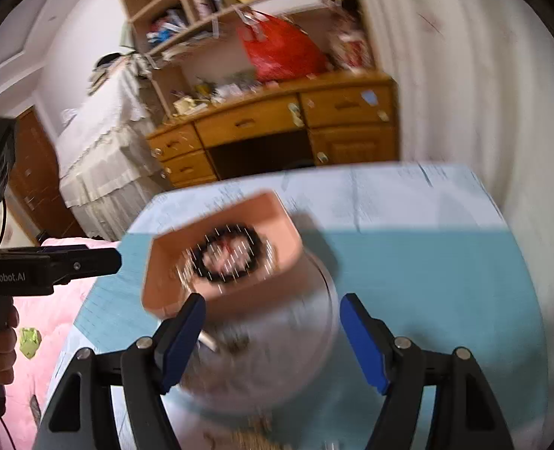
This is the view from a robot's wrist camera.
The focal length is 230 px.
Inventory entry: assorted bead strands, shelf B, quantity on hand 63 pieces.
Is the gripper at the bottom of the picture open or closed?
The gripper is open.
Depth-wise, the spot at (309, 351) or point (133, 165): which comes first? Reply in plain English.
The spot at (309, 351), I think.
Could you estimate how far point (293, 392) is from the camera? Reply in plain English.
Roughly 14.7 cm from the viewpoint.
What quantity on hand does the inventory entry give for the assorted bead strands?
The entry gives a quantity on hand of 63 pieces.
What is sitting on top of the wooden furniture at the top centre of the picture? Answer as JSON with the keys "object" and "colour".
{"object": "bag", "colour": "red"}
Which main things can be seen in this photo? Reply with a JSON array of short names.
["black gripper fingers", "open box", "black beaded loop", "table", "wooden desk with drawers", "red bag", "brown door"]
